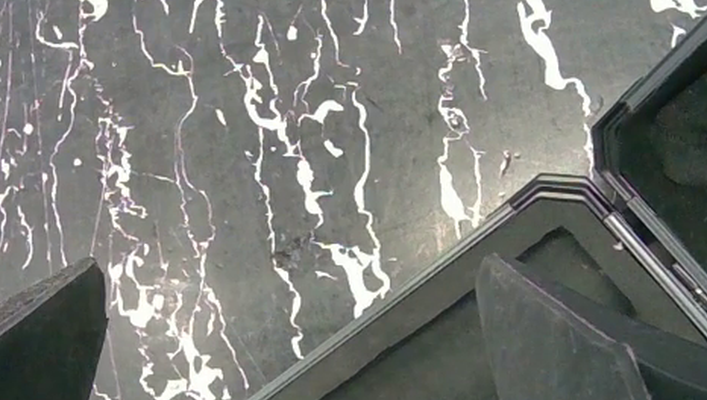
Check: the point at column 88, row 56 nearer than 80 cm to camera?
Yes.
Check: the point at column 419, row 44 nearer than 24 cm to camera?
No.
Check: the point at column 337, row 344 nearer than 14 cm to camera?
No.
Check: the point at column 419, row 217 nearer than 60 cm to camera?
Yes.
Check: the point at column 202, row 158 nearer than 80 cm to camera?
Yes.
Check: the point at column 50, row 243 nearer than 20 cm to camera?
No.
